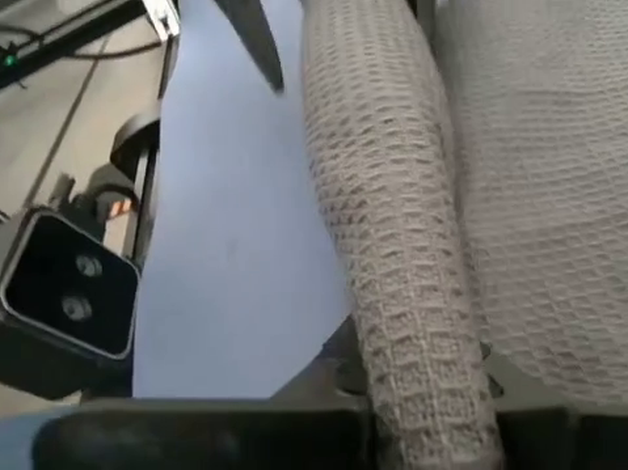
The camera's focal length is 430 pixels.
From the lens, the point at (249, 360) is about 13 cm away.
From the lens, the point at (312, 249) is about 15 cm away.
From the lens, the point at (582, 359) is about 9 cm away.
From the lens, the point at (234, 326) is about 14 cm away.
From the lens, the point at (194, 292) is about 16 cm away.
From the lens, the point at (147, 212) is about 21 cm away.
